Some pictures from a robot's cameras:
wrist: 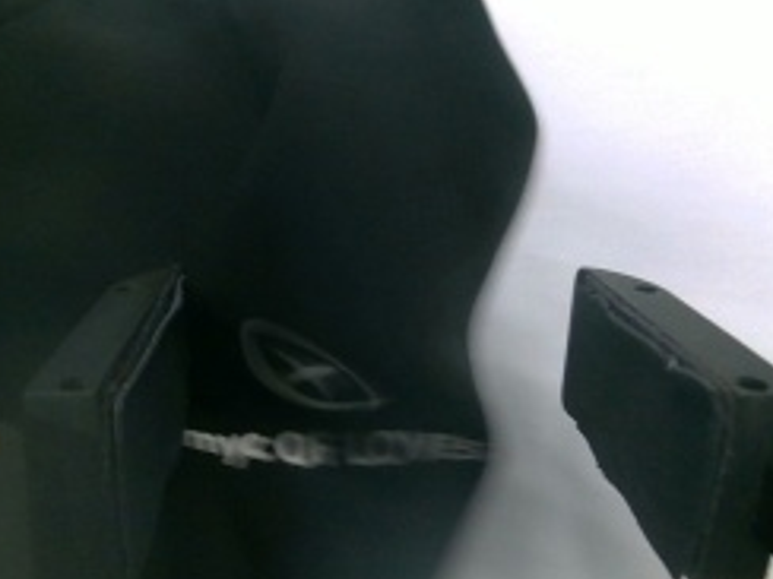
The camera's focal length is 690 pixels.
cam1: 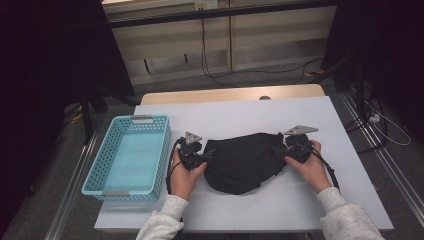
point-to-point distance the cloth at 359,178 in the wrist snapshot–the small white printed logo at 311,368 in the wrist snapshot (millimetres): 40
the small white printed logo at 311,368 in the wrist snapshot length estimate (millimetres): 27
